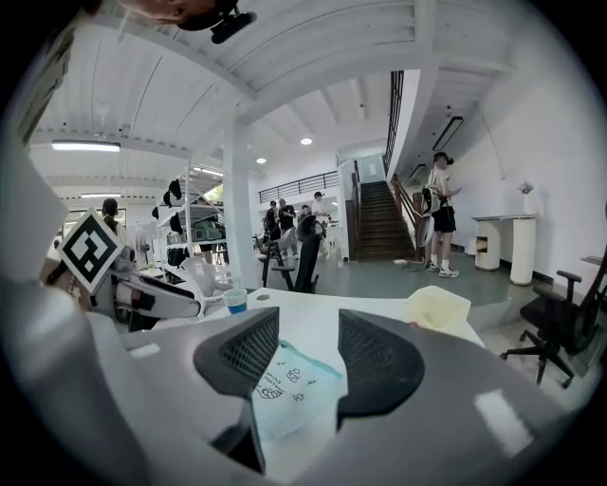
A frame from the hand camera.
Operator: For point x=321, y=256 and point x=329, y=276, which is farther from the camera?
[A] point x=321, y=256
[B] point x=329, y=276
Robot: [A] point x=321, y=256
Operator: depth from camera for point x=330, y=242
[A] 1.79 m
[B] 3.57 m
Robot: [B] 3.57 m
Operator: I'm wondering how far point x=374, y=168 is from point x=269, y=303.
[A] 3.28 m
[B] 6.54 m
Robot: [B] 6.54 m
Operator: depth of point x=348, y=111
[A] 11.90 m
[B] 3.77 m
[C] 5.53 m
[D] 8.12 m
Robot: [B] 3.77 m
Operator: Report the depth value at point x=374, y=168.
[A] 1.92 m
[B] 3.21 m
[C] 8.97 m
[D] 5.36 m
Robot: [D] 5.36 m
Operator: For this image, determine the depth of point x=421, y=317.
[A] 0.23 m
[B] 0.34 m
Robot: [A] 0.23 m
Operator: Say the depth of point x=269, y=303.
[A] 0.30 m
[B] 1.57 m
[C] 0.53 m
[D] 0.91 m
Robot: [C] 0.53 m
